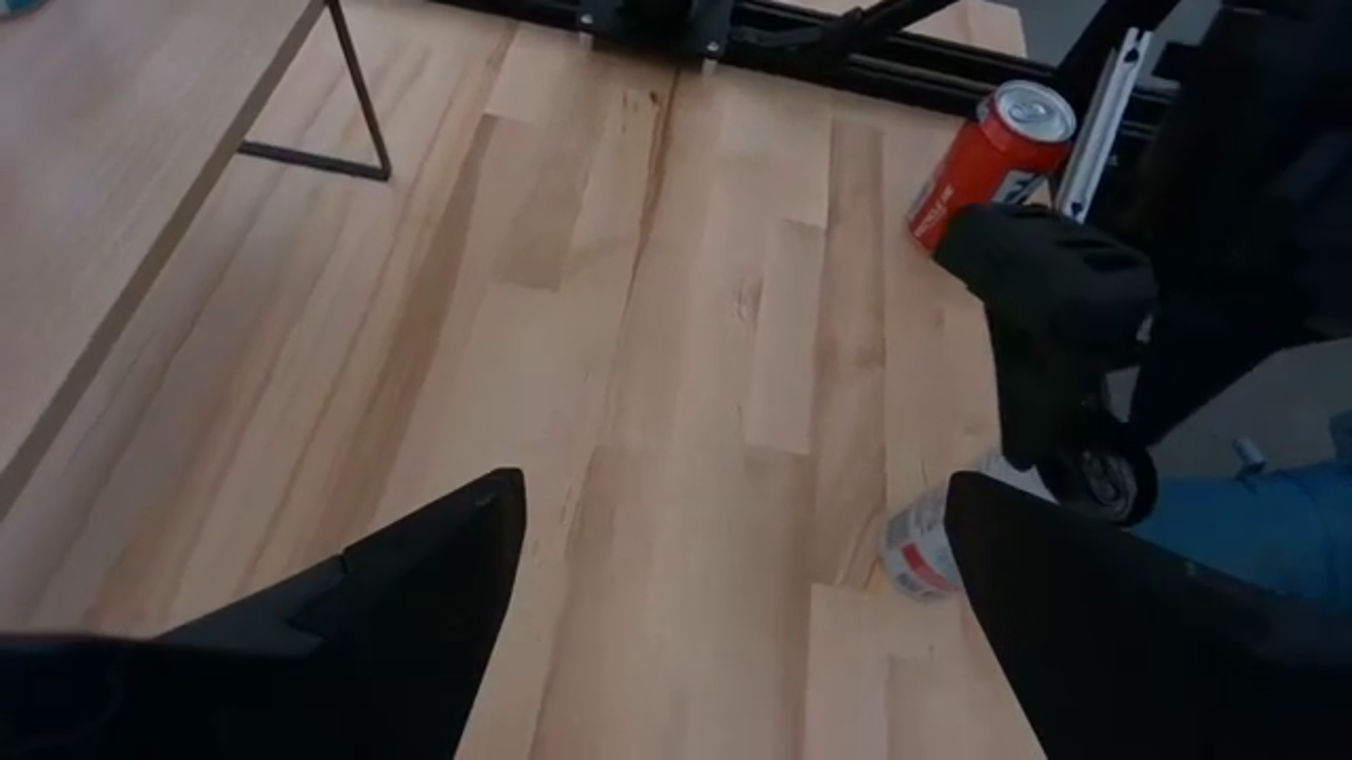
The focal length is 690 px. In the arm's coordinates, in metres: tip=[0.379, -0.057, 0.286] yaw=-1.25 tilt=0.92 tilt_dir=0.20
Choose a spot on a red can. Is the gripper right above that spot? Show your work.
Red can: pixel (1010, 146)
Where the gripper would land: (616, 717)
Error right in the picture ≈ 0.225 m
Error up in the picture ≈ 0.318 m
Picture right, in the arm's axes = (cos(yaw), sin(yaw)) = (cos(-1.25), sin(-1.25)) = (0.315, -0.949)
Picture up, in the arm's axes = (-sin(yaw), cos(yaw)) = (0.949, 0.315)
Move = error right × picture right + error up × picture up = 0.225 × (0.315, -0.949) + 0.318 × (0.949, 0.315) = (0.373, -0.113) m
New position = tip + move = (0.379, -0.057) + (0.373, -0.113) = (0.752, -0.170) m
Distance to move = √(0.373² + (-0.113)²) = 0.390 m
Lined up (within 0.02 m)? 0.390 ≥ 0.02, so no
